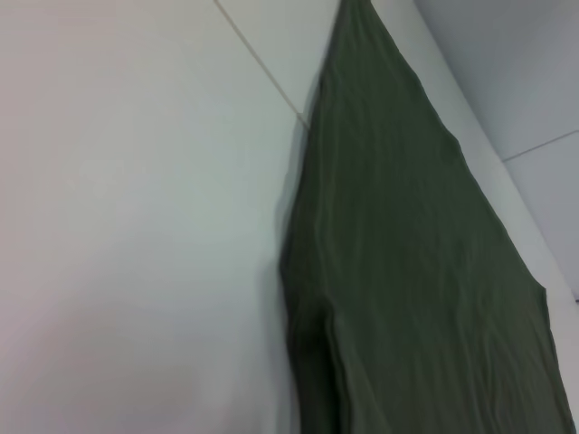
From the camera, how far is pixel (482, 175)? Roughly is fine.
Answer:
742 millimeters.
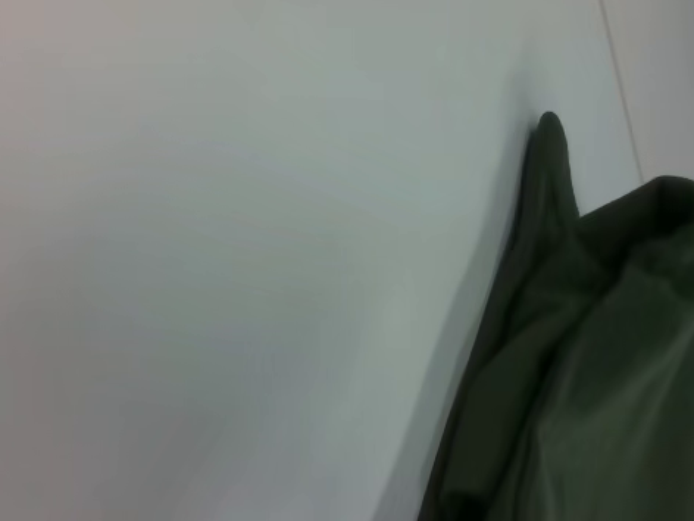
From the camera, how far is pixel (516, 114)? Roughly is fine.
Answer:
308 millimeters.
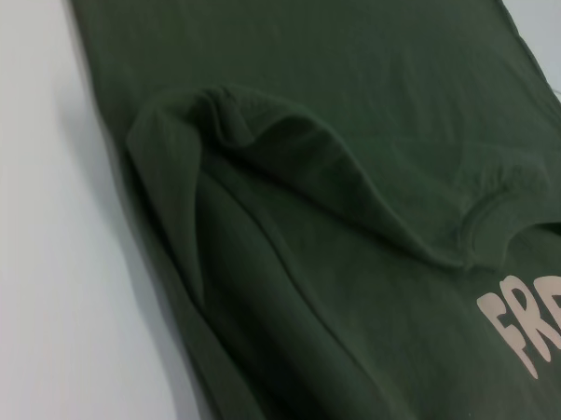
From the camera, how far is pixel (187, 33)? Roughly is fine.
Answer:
280 millimeters.
